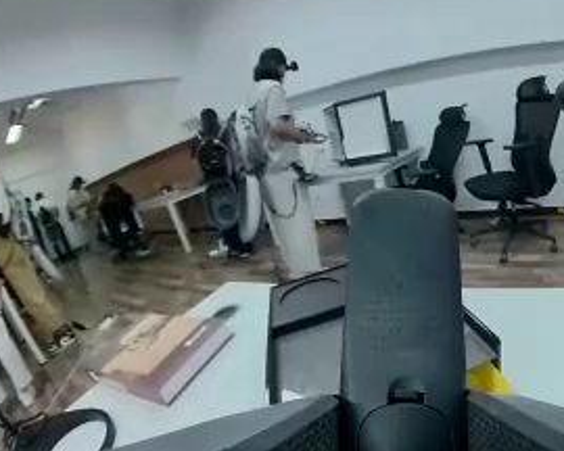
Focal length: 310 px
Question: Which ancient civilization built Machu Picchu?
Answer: The Inca

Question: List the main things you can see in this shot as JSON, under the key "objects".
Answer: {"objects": ["people", "office chairs", "tables", "backpack", "box", "ceiling light"]}

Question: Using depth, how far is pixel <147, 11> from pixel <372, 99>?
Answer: 299 centimeters

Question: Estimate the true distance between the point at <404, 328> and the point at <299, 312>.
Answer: 29 centimeters

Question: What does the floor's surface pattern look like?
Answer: It has a wood-plank pattern in mixed brown and grey tones.

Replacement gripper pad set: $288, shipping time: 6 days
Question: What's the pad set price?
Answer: $288

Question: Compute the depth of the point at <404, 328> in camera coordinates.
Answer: 9 centimeters

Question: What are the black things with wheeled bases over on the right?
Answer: They're office chairs.

